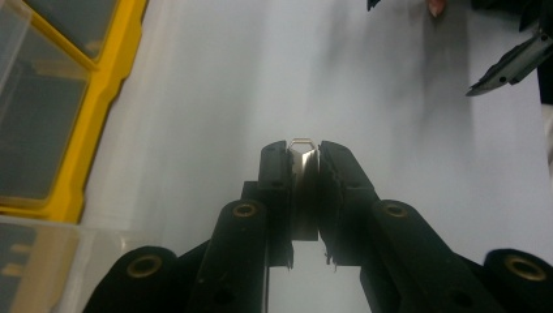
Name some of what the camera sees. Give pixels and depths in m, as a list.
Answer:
- small flat silvery metal clip (303, 183): 0.091 m

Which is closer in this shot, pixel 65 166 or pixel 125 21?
pixel 65 166

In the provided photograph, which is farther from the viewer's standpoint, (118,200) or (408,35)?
(408,35)

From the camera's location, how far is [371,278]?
68mm

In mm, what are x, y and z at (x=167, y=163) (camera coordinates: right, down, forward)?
(-90, 6, 234)

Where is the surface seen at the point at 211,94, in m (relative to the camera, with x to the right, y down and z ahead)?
(-0.057, -0.055, 0.250)

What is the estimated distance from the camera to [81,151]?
0.219 metres

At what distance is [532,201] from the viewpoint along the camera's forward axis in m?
0.207

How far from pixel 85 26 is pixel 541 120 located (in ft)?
1.206

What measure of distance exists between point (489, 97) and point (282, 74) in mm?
173

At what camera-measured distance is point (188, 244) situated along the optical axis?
8.44 inches

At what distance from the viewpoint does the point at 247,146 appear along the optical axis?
234mm

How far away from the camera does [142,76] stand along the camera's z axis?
0.260m

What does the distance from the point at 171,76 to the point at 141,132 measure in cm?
5.8

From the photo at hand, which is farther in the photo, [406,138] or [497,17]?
[497,17]

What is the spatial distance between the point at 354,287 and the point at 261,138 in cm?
13.2

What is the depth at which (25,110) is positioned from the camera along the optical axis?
181 millimetres

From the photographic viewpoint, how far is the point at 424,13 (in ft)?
0.846
